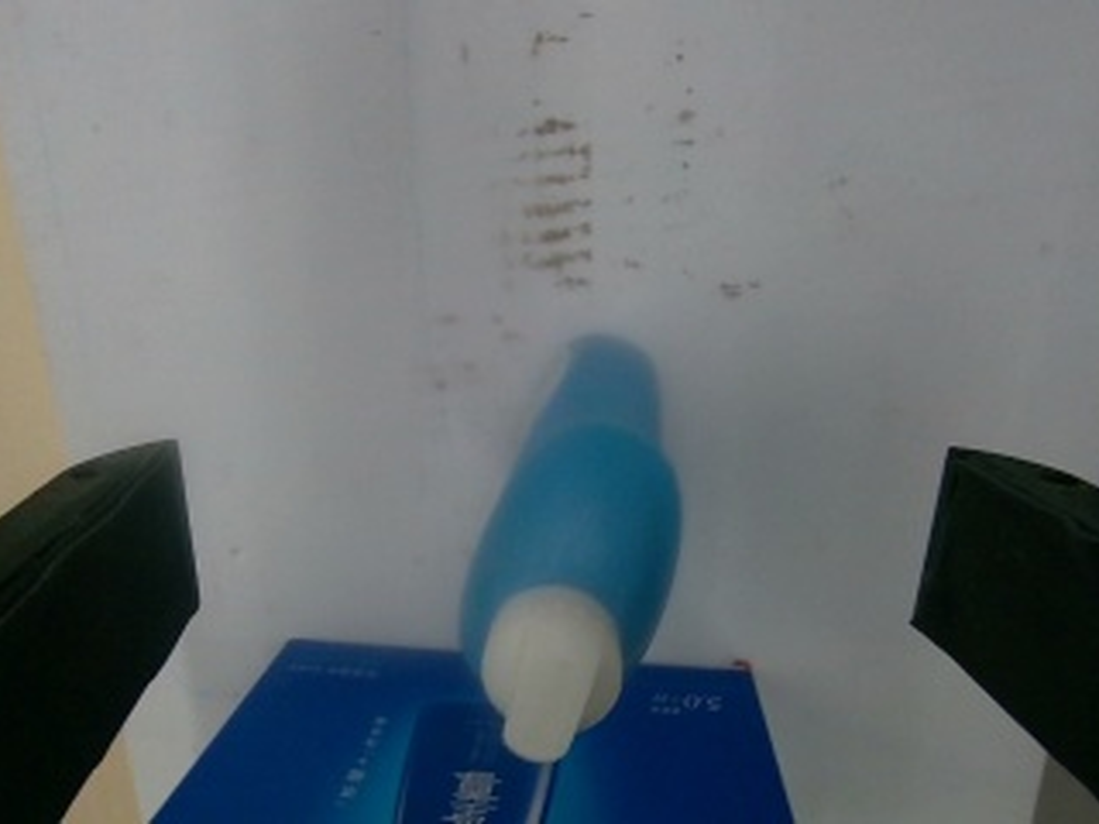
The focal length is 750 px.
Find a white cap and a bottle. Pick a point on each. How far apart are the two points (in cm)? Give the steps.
White cap: pixel (551, 650), depth ≈ 16.8 cm
Bottle: pixel (571, 575), depth ≈ 18.2 cm
Gap across the image ≈ 1.5 cm
Depth gap = 18.2 - 16.8 = 1.4 cm
Total distance = √(gap across the image² + depth gap²) = √(1.5² + 1.4²) = 2.1 cm
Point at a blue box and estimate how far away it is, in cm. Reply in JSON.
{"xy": [358, 743], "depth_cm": 32.9}
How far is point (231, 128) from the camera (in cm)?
33.6
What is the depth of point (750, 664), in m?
0.37
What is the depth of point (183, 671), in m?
0.43
